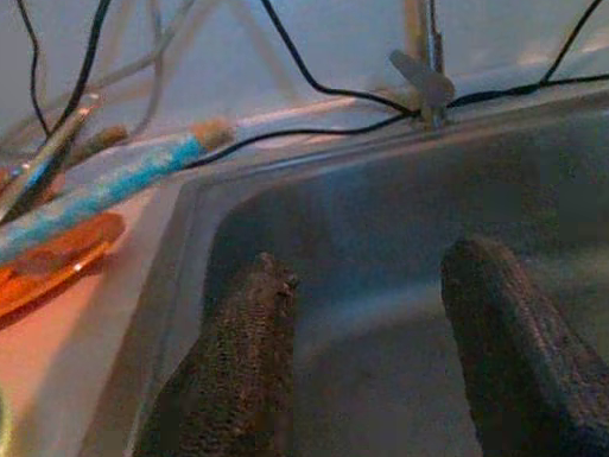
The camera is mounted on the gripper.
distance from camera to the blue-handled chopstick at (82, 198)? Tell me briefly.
Roughly 0.135 m.
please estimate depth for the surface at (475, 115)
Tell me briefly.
Close to 0.488 m.
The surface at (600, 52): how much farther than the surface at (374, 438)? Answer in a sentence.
It's 0.174 m deeper.
